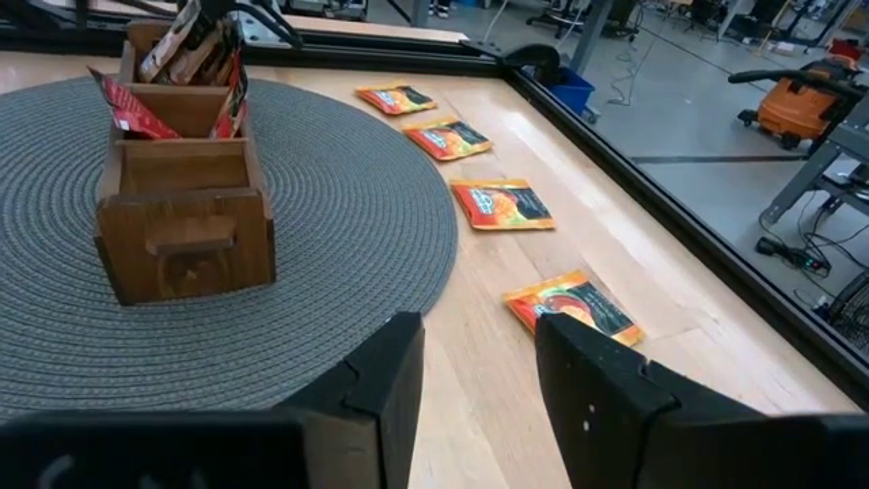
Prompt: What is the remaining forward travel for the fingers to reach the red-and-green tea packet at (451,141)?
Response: 0.343 meters ahead.

